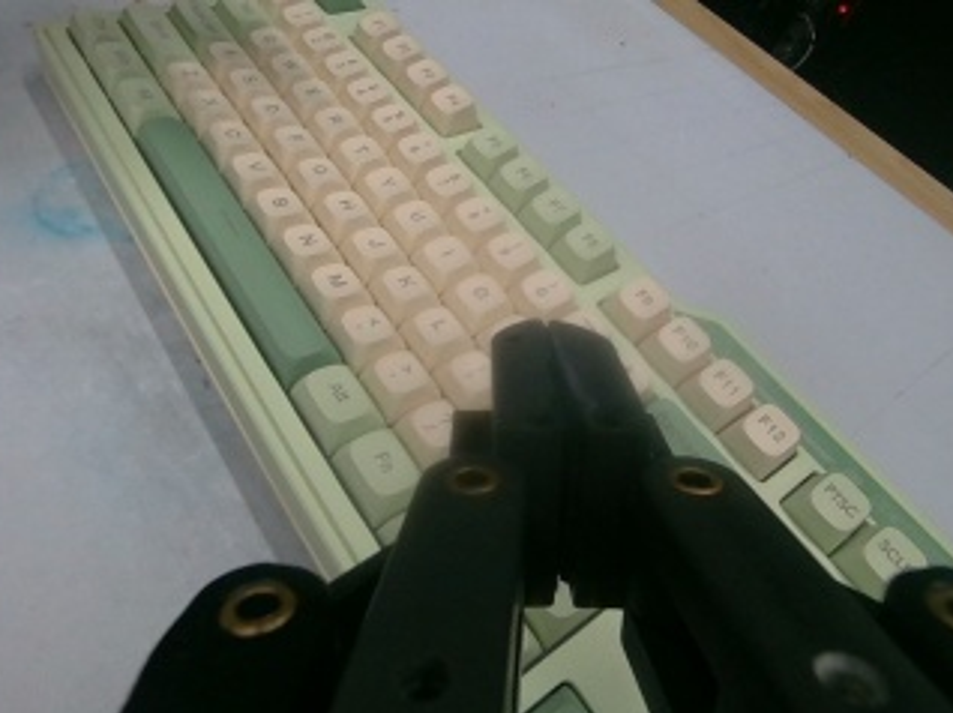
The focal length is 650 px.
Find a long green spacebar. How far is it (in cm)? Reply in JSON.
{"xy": [295, 343], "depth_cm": 18.3}
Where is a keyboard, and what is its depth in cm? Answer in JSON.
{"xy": [355, 226], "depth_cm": 21.4}
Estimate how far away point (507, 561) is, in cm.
6.2
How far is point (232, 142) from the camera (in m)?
0.223
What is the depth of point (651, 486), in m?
0.073
